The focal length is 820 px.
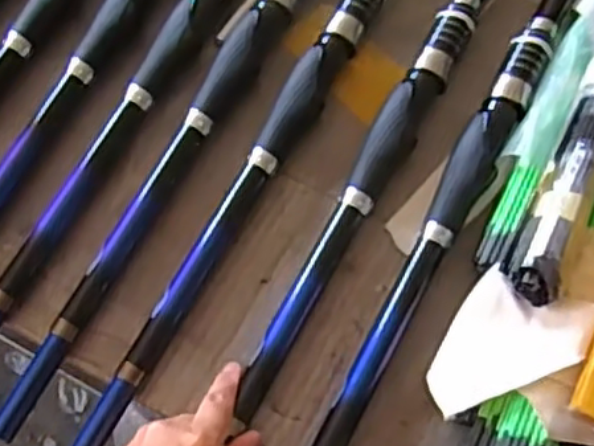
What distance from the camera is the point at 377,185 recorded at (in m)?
0.564

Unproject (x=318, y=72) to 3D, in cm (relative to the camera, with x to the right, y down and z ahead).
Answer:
(1.3, -10.5, 57.9)

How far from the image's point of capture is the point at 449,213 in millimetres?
551

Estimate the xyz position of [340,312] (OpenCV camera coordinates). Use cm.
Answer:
(2.7, 5.9, 53.7)

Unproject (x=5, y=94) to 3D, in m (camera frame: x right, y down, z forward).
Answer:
(-0.211, -0.093, 0.573)

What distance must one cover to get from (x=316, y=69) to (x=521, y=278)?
0.661ft

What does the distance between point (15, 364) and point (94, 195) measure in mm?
806

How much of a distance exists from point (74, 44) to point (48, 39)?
0.78 inches

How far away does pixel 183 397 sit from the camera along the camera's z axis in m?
0.511

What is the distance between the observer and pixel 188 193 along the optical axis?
0.563 metres

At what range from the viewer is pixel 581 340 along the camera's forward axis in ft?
1.580

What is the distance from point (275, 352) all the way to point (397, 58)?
0.807 feet

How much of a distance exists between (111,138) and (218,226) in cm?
10.2

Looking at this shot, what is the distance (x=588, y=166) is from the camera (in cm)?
51.6

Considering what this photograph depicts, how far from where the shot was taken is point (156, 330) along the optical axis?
1.679 ft

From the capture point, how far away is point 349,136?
585mm

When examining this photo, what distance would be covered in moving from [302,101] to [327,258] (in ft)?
0.371

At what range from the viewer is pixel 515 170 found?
22.24 inches
